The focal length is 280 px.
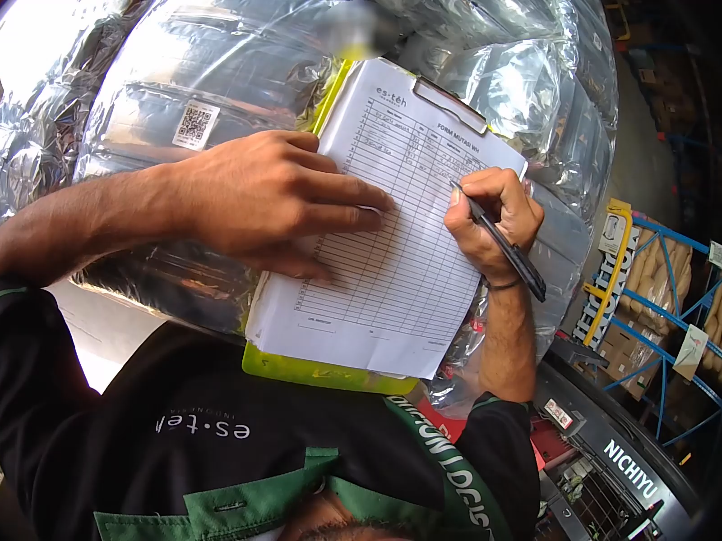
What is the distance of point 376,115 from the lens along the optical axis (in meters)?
0.211

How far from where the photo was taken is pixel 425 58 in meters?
0.464

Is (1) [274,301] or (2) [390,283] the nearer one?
(1) [274,301]

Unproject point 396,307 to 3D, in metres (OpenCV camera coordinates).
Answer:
(0.036, 0.037, 0.277)

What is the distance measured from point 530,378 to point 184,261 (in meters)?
0.433

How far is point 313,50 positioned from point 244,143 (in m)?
0.115

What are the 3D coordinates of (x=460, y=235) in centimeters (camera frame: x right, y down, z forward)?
(8.9, -3.1, 23.5)

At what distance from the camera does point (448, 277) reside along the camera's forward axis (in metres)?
0.285

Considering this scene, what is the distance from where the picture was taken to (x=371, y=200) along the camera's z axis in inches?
8.13

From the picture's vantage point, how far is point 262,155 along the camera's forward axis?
6.16 inches

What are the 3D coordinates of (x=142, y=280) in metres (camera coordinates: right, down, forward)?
(-0.203, 0.009, 0.200)

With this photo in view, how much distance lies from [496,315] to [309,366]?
0.733 feet

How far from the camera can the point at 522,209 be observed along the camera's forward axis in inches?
7.82

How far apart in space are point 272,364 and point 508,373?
0.293 meters

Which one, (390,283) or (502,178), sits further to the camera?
(390,283)

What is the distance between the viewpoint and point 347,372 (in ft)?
1.010

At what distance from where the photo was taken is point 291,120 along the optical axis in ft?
0.654

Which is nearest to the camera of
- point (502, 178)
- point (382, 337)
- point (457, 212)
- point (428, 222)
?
point (502, 178)

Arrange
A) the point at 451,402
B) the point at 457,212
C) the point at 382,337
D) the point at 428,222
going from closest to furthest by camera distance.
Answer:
the point at 457,212, the point at 428,222, the point at 382,337, the point at 451,402

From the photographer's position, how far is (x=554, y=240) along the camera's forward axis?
357 millimetres

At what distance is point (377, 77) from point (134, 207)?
21.7 centimetres

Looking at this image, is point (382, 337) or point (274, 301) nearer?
point (274, 301)

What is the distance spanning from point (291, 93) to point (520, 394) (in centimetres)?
43.5
